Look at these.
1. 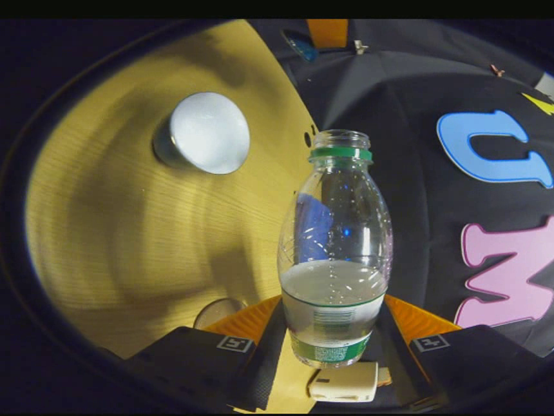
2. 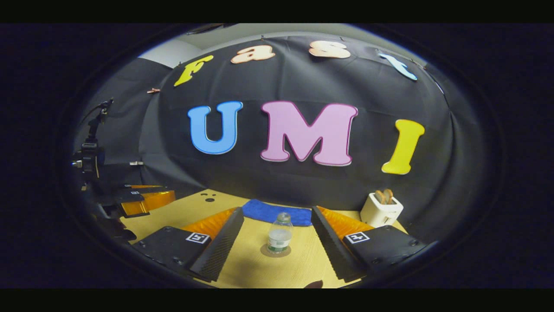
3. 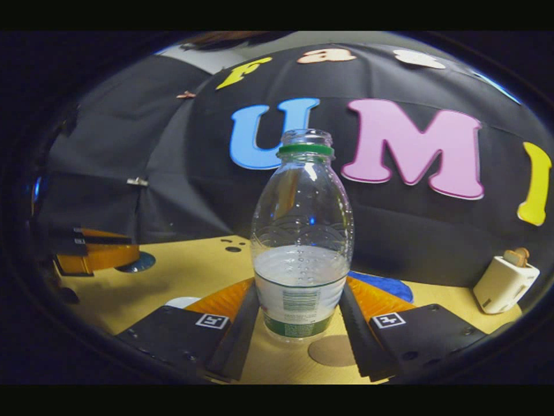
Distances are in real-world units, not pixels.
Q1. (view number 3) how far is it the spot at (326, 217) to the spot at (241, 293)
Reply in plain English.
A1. ~0.078 m

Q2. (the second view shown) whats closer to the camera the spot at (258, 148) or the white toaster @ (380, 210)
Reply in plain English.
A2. Going with the white toaster @ (380, 210).

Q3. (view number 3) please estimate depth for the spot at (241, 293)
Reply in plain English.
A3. About 0.112 m from the camera.

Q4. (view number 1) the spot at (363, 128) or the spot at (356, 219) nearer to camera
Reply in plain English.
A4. The spot at (356, 219) is nearer the lens.

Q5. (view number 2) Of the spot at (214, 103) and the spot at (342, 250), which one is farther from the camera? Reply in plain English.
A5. The spot at (214, 103).

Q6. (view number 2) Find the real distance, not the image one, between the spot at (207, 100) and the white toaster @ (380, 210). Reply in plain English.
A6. Just about 1.098 m.

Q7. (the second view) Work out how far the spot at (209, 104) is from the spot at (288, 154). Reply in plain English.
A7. 0.559 m

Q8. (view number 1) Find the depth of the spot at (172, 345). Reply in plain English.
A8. Around 0.065 m.

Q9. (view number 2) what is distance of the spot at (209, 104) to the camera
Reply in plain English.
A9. About 0.686 m from the camera.

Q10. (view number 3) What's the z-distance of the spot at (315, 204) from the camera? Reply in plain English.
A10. It's 0.095 m away.

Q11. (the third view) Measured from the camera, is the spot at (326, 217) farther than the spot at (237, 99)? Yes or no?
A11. no

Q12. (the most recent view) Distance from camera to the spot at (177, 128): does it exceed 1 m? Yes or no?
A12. no

